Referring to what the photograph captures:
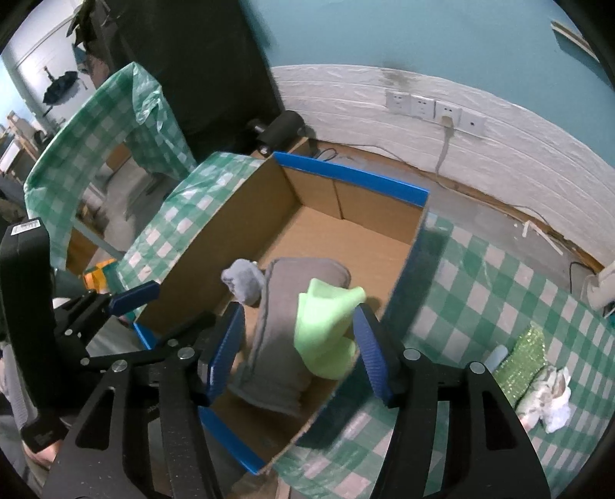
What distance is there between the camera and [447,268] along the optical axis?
256 mm

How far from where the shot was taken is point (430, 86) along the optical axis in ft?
1.64

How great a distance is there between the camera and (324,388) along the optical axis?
0.773ft

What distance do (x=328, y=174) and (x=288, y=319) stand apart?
18.2cm

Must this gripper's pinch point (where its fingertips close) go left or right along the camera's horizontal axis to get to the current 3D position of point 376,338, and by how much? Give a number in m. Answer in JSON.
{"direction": "right", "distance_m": 0.030}

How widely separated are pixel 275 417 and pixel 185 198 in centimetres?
47.7

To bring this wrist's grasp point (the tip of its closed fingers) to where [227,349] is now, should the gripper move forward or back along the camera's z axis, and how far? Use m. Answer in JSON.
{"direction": "back", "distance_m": 0.043}

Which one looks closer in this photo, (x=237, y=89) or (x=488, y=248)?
(x=488, y=248)

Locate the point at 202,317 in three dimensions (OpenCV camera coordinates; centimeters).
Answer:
(-6.7, 4.8, 15.3)

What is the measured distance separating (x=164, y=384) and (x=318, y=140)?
1.11m

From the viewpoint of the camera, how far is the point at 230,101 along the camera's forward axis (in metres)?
0.73

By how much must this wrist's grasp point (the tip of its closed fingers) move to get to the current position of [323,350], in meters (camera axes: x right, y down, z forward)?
(0.024, 0.062, 0.084)

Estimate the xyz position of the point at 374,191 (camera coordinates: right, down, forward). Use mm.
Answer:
(89, -66, 257)

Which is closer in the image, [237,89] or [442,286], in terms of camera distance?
[442,286]

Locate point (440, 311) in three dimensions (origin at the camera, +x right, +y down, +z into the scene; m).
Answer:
(0.168, 0.075, 0.237)

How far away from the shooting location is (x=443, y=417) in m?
0.18

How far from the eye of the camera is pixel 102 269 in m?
0.70

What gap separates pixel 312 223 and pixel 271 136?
63.1 cm

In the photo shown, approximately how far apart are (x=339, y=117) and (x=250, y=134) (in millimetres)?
367

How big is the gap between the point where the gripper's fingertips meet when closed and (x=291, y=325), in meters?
0.14

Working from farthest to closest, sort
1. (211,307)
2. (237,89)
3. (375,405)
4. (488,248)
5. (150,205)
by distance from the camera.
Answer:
(150,205) → (237,89) → (211,307) → (488,248) → (375,405)

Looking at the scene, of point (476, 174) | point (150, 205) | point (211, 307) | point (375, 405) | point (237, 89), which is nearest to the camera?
point (375, 405)

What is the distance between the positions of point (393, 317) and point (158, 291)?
10.07 inches

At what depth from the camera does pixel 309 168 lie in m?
0.30

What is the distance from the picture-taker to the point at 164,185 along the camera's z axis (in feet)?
4.19

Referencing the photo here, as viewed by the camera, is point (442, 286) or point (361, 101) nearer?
point (442, 286)

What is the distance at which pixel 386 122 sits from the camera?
0.72 metres
